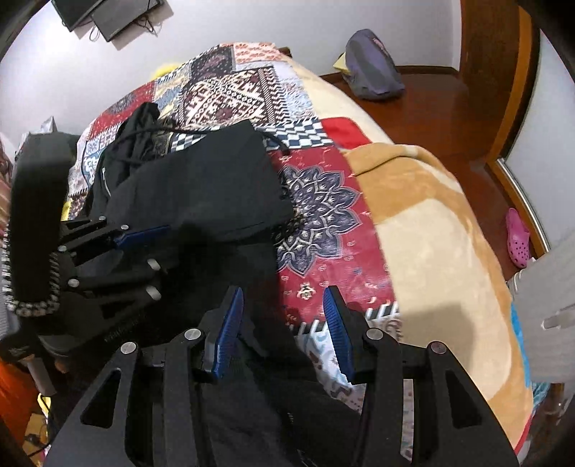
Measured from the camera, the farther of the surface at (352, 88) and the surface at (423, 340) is the surface at (352, 88).
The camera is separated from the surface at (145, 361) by 2.4 inches.
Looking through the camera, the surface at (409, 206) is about 6.8 inches away.
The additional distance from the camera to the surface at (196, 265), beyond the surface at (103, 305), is 3.5 inches.
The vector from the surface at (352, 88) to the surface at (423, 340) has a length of 52.2 inches.
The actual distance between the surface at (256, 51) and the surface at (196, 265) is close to 24.2 inches.
